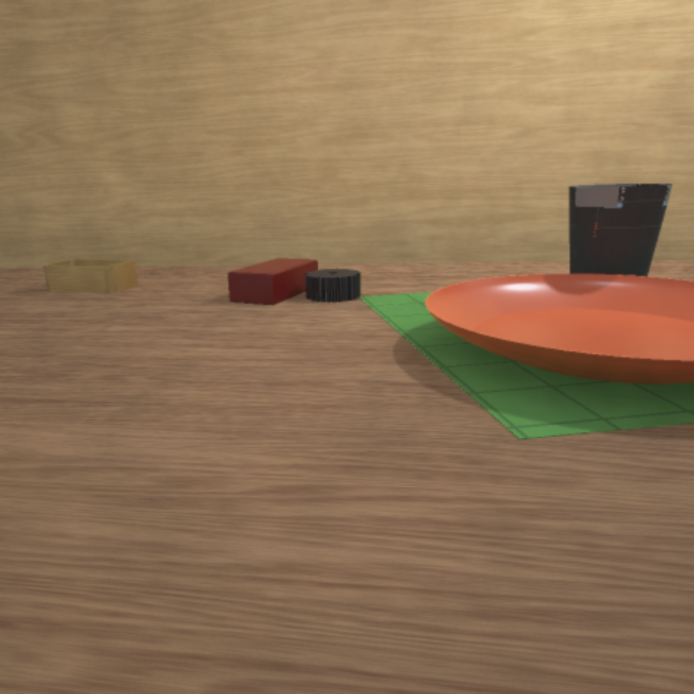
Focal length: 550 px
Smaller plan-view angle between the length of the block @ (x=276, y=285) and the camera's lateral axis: 67°
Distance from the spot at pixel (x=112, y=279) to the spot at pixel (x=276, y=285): 19.9 cm
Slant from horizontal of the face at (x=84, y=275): 90°
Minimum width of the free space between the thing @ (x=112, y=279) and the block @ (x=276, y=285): 15.0 cm
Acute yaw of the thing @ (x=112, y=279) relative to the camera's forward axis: 75°
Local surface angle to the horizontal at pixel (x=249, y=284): 90°
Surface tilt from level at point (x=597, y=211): 84°
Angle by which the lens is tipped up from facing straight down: 73°
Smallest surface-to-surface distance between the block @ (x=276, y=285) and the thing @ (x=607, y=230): 23.4 cm
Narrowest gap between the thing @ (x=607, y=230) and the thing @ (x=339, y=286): 17.9 cm
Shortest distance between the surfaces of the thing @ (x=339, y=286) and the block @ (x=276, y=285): 1.1 cm
